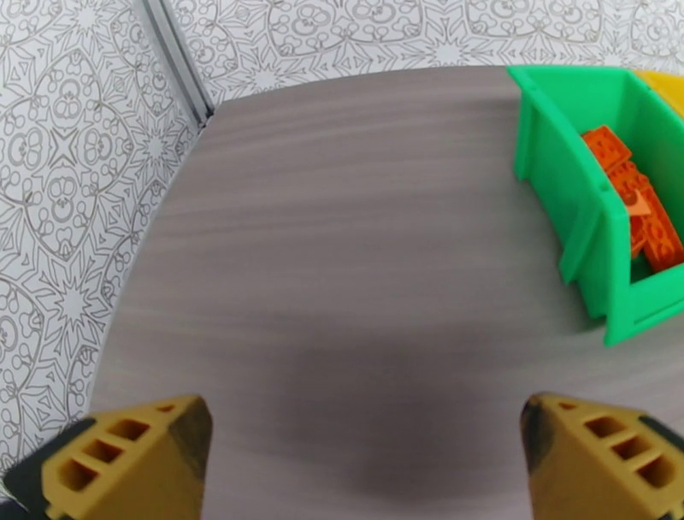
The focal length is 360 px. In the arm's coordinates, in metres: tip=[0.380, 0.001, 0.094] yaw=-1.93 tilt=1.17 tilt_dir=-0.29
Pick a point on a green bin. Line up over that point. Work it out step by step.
Green bin: pixel (566, 102)
Going straight down, the gripper lands at: (391, 452)
Offset right in the picture ≈ 0.155 m
Offset up in the picture ≈ 0.201 m
Picture right, in the arm's axes = (cos(yaw), sin(yaw)) = (cos(-1.93), sin(-1.93)) = (-0.352, -0.936)
Picture up, in the arm's axes = (-sin(yaw), cos(yaw)) = (0.936, -0.352)
Move = offset right × picture right + offset up × picture up = 0.155 × (-0.352, -0.936) + 0.201 × (0.936, -0.352) = (0.134, -0.216) m
Goal = tip + move = (0.380, 0.001) + (0.134, -0.216) = (0.514, -0.215) m
Distance to move = √(0.134² + (-0.216)²) = 0.254 m
Lined up before the move (within 0.02 m)? 0.254 ≥ 0.02, so no
